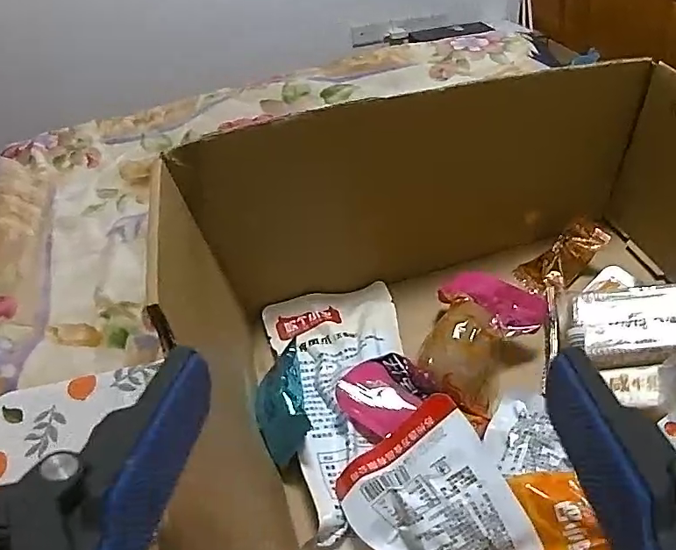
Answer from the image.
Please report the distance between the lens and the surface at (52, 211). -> 89.4cm
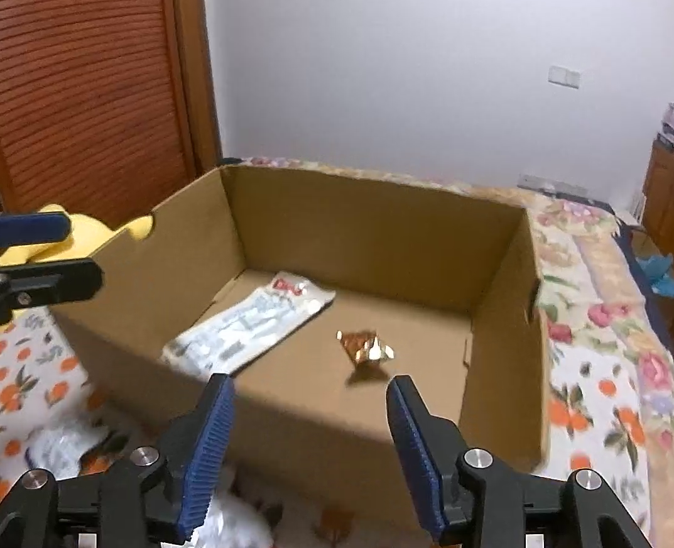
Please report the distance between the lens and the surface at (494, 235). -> 31.7cm
